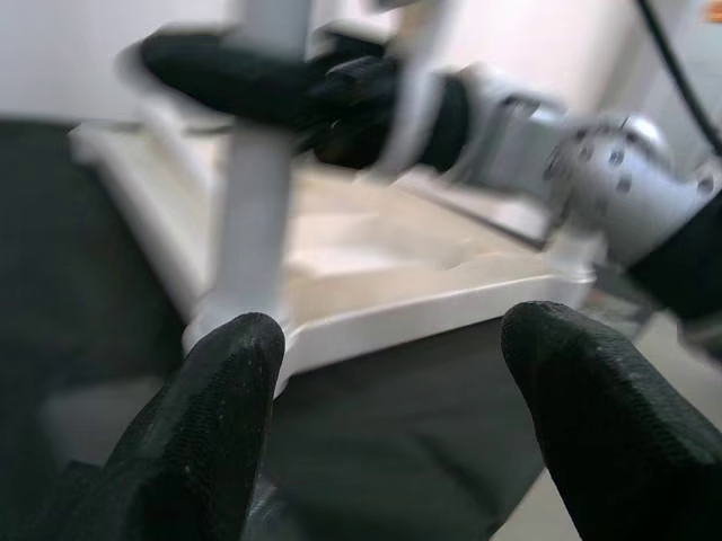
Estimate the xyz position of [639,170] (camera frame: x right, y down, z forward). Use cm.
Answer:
(12.4, -4.5, 20.7)

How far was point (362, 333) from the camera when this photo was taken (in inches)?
12.79

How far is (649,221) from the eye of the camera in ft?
0.683

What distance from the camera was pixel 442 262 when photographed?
48.0 cm

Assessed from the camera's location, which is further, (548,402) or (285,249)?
(285,249)

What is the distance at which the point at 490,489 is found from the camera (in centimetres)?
24.5

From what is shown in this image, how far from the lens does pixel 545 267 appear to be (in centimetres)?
47.6

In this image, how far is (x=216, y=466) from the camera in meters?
0.064

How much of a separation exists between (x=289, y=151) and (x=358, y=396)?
6.17 inches

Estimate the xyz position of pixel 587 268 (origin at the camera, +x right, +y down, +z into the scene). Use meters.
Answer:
(0.224, -0.002, 0.463)

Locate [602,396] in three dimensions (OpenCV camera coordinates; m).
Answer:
(0.036, 0.019, 0.069)

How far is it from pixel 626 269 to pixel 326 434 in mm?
178

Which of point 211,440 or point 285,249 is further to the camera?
point 285,249

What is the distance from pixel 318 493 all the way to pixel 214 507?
0.564 feet

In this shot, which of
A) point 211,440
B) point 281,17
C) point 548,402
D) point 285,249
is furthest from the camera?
point 285,249

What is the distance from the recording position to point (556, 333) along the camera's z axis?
83 millimetres

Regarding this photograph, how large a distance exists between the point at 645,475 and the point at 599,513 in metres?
0.012

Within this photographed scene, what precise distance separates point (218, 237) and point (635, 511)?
0.220 metres

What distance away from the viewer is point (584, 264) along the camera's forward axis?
0.461 metres

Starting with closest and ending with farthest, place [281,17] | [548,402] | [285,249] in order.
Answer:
1. [548,402]
2. [281,17]
3. [285,249]

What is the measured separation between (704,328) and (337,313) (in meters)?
0.199

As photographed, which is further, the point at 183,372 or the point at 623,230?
the point at 623,230

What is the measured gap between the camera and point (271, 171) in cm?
21.5
